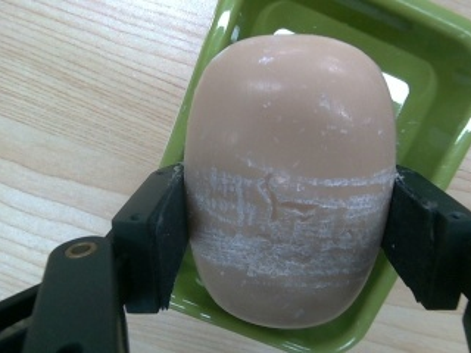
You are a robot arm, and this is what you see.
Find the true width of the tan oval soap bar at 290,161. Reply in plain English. For the tan oval soap bar at 290,161, the width is 5.6 cm.
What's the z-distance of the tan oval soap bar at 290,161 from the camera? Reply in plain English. The tan oval soap bar at 290,161 lies at roughly 7.7 cm from the camera.
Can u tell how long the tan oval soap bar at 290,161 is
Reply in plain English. The true length of the tan oval soap bar at 290,161, not its pixel size, is 8.0 cm.
